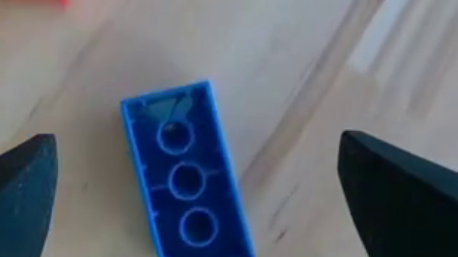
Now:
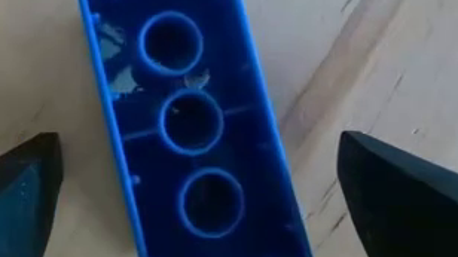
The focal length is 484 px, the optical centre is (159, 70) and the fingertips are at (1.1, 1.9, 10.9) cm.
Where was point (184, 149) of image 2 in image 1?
[183, 197]
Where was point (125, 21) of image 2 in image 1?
[149, 123]
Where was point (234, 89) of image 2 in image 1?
[212, 161]
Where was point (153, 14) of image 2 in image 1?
[165, 119]
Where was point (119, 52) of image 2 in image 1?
[146, 141]
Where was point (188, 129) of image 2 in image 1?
[185, 185]
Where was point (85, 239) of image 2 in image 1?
[125, 248]
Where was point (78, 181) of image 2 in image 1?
[121, 214]
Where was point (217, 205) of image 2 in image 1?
[201, 228]
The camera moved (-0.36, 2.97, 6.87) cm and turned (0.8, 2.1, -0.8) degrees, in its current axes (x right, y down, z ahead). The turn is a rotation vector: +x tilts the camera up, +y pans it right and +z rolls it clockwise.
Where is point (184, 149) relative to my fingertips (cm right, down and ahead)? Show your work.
Same point in image 1: (183, 197)
Lens distortion: small
Without the rotation = (183, 197) rotated by (-0.8, -2.1, 0.8) degrees = (163, 204)
Disparity in y = 204 - 149 = 55 px
Pixels from centre = 204 - 70 = 134 px
Depth = (focal length × move down - pixels from centre × move ahead) / disparity = (484 × 2.97 - 134 × 6.87) / 55 = (1437.48 - 920.58) / 55 = 516.9 / 55 = 9.4 cm
Right of the camera = (x - centre x) × depth / focal length = (184 - 159) × 9.4 / 484 = 0.5 cm
Down from the camera = (y - centre y) × depth / focal length = (149 - 70) × 9.4 / 484 = 1.5 cm
Offset = (right, down, depth) - fingertips = (0.5, 1.5, 9.4) - (1.1, 1.9, 10.9) = (-0.6, -0.4, -1.5) cm
Between the fingers? yes
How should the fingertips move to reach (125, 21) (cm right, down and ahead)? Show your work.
Same point in image 1: (149, 123)
Lens distortion: small
Without the rotation = (149, 123) rotated by (-0.8, -2.1, 0.8) degrees = (130, 130)
Disparity in y = 130 - 21 = 109 px
Pixels from centre = 130 - 70 = 60 px
Depth = (focal length × move down - pixels from centre × move ahead) / disparity = (484 × 2.97 - 60 × 6.87) / 109 = (1437.48 - 412.2) / 109 = 1025.28 / 109 = 9.4 cm
Right of the camera = (x - centre x) × depth / focal length = (125 - 159) × 9.4 / 484 = -0.7 cm
Down from the camera = (y - centre y) × depth / focal length = (21 - 70) × 9.4 / 484 = -1.0 cm
Offset = (right, down, depth) - fingertips = (-0.7, -1.0, 9.4) - (1.1, 1.9, 10.9) = (-1.8, -2.9, -1.5) cm
Between the fingers? no
